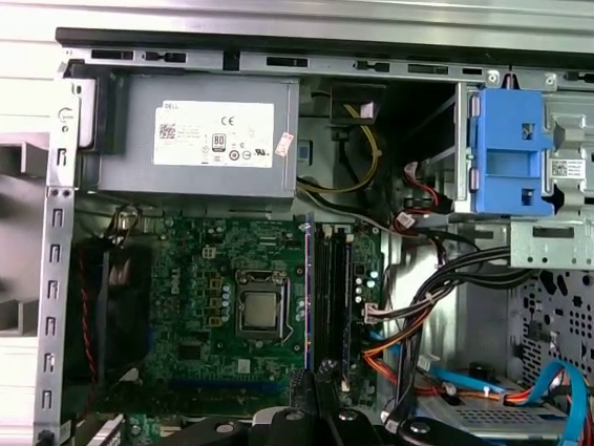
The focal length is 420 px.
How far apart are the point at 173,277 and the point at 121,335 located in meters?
0.116

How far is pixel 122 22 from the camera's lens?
43.1 centimetres

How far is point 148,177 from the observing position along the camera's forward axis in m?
0.269

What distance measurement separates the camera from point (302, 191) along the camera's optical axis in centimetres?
41.3

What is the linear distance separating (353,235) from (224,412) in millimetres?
197

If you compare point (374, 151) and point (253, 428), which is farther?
point (374, 151)

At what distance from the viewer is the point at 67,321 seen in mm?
254

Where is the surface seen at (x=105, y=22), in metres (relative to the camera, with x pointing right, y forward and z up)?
(-0.202, 0.430, 0.212)

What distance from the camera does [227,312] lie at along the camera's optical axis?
401 mm

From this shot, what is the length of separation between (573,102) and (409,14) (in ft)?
0.755

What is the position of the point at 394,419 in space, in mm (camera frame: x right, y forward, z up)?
(81, 345, -163)

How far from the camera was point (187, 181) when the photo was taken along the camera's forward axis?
10.64 inches

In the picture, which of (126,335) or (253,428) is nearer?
(253,428)

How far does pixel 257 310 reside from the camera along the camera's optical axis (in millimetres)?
403

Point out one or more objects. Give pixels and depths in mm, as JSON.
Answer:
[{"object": "motherboard", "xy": [205, 301], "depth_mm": 407}]

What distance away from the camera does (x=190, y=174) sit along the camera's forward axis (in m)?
0.270

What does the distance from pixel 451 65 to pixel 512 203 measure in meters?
0.097

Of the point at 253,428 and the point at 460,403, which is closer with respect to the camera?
the point at 253,428
